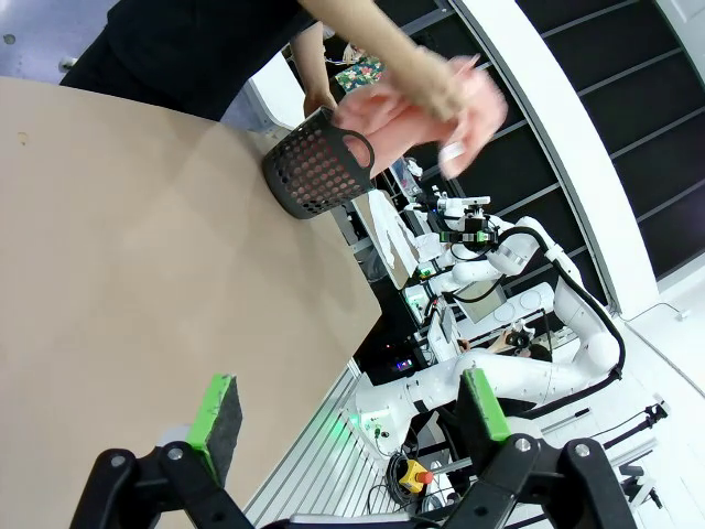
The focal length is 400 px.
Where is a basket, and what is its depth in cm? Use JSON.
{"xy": [314, 170], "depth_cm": 83.8}
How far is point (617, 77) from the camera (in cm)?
326.2
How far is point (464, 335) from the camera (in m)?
3.241
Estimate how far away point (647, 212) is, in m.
3.550
